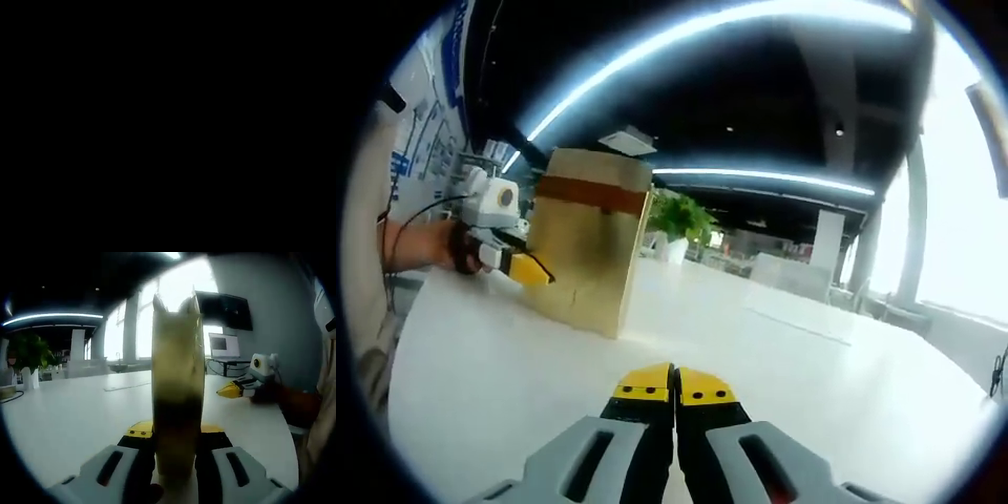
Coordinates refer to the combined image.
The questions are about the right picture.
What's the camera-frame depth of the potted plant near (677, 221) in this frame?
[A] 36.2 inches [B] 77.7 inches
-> [A] 36.2 inches
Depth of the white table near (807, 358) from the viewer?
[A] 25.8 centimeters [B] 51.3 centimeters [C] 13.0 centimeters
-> [A] 25.8 centimeters
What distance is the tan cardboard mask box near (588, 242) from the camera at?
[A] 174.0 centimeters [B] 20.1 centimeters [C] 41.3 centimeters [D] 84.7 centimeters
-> [B] 20.1 centimeters
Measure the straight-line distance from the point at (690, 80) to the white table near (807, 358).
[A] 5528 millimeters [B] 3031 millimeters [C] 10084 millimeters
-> [B] 3031 millimeters
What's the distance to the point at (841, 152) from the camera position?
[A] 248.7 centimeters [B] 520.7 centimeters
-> [A] 248.7 centimeters
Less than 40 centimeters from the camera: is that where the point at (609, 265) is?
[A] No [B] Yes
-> [B] Yes
